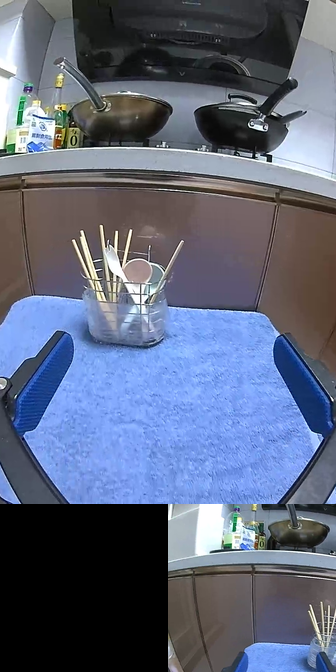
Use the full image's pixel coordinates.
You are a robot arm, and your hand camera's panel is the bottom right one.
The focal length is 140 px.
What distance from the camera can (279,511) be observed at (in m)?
0.909

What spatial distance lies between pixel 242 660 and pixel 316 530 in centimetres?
64.2

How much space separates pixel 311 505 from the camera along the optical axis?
784 millimetres

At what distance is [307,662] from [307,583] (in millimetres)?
256

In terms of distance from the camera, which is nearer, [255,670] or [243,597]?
[255,670]

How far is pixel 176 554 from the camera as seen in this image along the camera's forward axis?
21.23 inches

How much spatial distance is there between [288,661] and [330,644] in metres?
0.147

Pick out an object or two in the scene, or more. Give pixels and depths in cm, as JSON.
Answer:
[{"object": "holder", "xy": [331, 652], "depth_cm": 30.9}]

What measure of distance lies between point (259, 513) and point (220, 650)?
3.065 feet

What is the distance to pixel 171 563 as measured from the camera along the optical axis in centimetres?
54.5

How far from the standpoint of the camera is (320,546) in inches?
34.91

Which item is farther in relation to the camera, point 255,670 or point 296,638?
point 296,638

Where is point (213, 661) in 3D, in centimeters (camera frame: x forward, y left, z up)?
(60.5, 20.9, -34.7)

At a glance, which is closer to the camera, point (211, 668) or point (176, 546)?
point (176, 546)

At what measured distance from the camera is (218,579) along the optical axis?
506 mm

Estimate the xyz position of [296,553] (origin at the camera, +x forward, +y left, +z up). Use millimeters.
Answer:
(411, -132, 113)

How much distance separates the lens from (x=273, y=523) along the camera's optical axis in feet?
2.011

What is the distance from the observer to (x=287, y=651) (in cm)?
43.9
